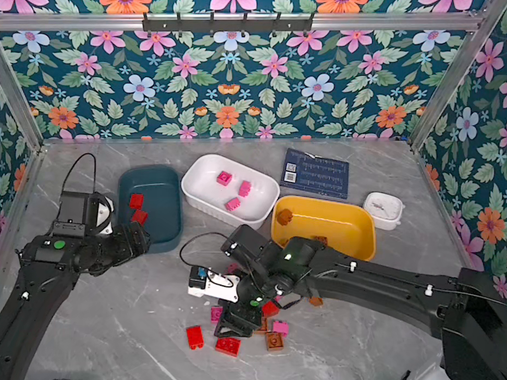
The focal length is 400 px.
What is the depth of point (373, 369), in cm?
81.8
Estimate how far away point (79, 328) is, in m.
0.868
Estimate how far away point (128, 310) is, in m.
0.900
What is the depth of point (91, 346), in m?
0.848
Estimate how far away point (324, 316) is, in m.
0.885
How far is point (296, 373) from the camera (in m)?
0.813
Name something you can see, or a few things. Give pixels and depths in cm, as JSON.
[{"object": "red lego brick upright", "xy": [195, 334], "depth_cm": 85.4}, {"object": "small white round dish", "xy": [386, 210], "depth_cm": 102.4}]
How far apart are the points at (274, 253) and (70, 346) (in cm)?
50.7
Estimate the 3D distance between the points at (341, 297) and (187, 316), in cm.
43.6
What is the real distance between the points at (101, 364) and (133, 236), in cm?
30.5
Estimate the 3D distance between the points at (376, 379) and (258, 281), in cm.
37.3
